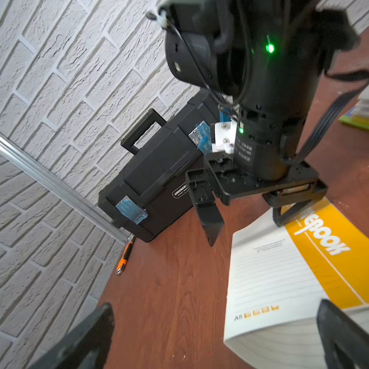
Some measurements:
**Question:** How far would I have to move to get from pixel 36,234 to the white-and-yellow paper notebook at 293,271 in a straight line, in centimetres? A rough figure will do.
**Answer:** roughly 68 cm

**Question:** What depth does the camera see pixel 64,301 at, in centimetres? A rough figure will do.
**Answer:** roughly 59 cm

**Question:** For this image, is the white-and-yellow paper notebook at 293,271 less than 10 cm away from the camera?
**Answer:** no

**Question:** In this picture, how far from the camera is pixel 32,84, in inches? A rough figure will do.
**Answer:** roughly 28 in

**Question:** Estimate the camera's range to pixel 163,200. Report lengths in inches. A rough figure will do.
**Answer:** roughly 21 in

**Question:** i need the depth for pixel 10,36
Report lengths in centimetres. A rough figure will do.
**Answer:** roughly 65 cm

